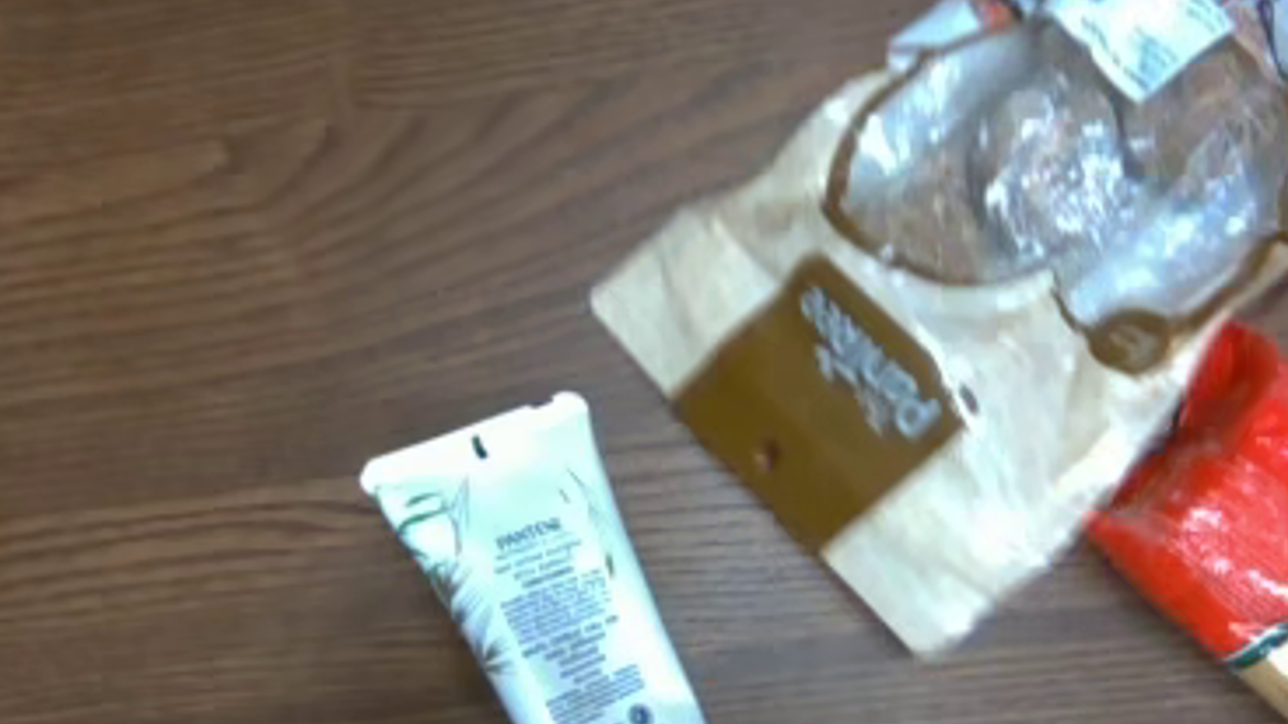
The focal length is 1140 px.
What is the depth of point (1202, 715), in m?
0.350
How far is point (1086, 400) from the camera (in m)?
0.350
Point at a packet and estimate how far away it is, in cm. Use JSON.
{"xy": [918, 323], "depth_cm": 34.8}
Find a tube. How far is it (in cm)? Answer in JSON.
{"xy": [491, 491], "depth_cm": 34.8}
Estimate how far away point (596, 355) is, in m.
0.377
